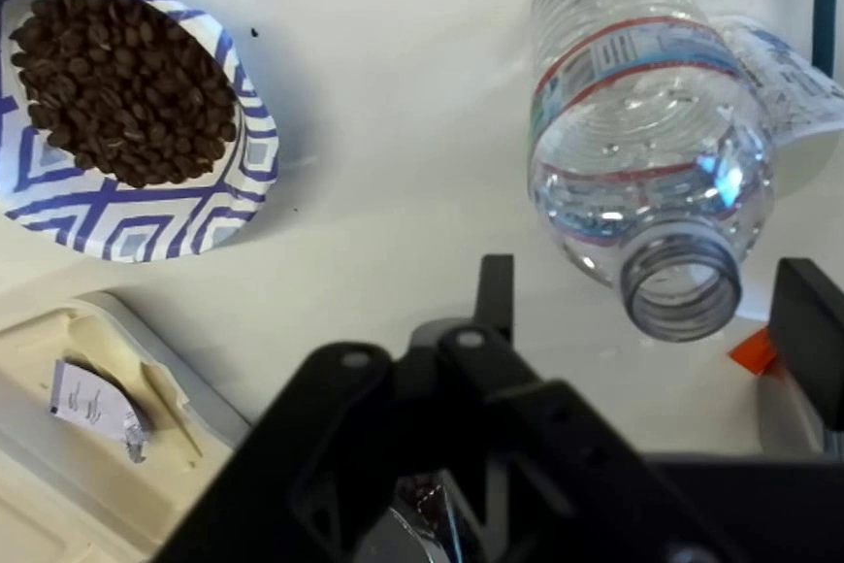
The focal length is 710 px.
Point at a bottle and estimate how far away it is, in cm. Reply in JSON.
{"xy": [650, 181], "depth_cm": 16.8}
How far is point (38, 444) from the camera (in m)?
0.460
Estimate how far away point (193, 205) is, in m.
0.356
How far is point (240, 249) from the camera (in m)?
0.396
